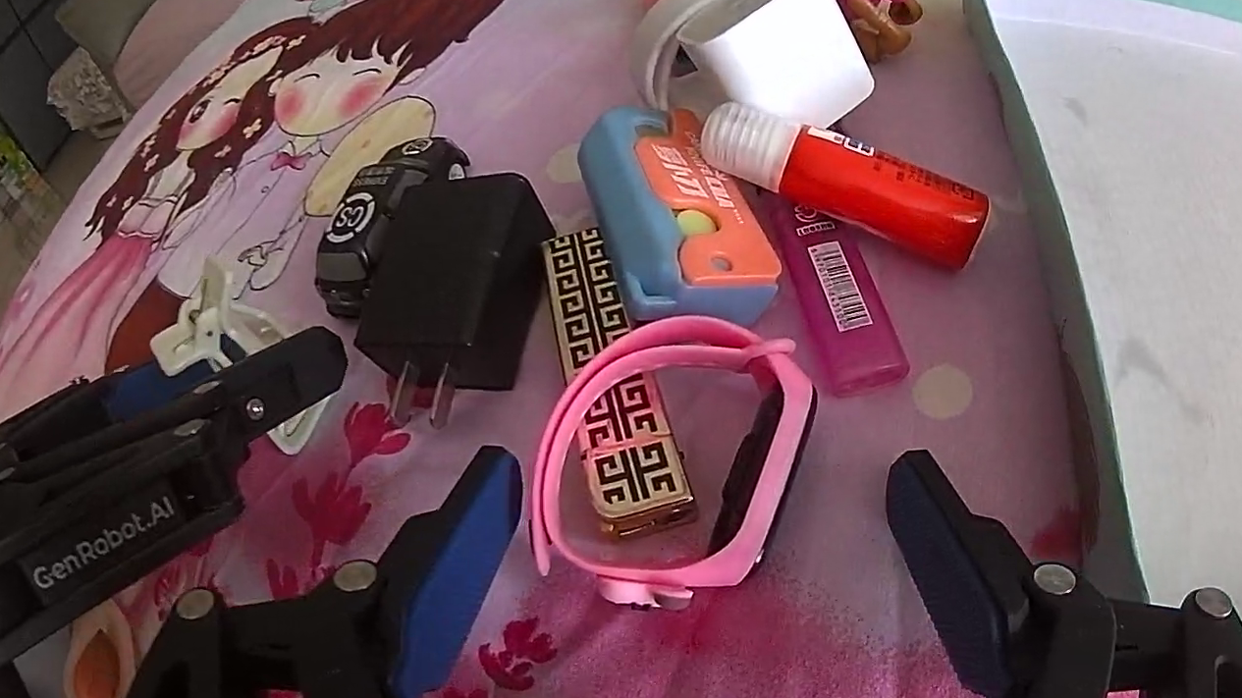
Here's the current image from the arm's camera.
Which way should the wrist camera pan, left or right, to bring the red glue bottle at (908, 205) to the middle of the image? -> Right
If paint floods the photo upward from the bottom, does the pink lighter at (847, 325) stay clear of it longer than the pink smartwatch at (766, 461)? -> Yes
